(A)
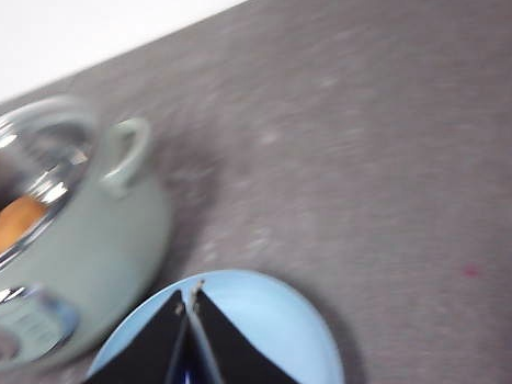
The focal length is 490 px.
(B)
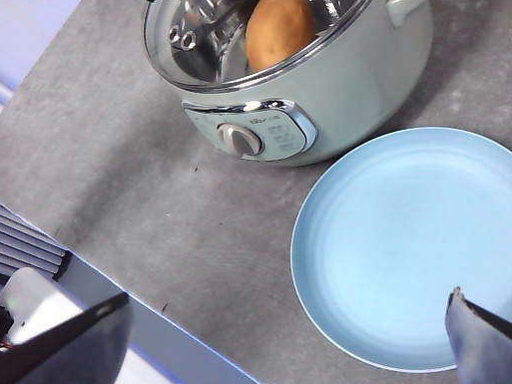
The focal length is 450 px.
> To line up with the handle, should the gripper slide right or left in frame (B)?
Right.
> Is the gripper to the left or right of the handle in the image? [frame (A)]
Right.
